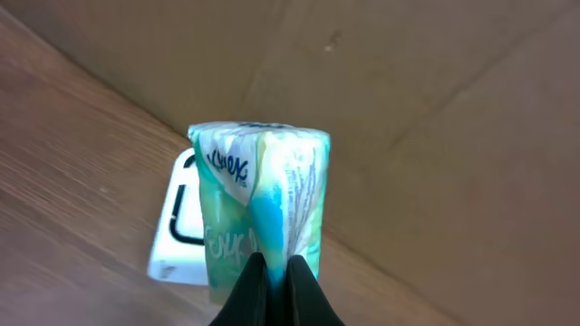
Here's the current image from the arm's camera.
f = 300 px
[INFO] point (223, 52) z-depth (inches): 11
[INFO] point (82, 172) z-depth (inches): 13
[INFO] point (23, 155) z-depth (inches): 12
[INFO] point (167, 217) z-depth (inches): 10
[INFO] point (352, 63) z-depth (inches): 9
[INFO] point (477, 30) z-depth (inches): 7
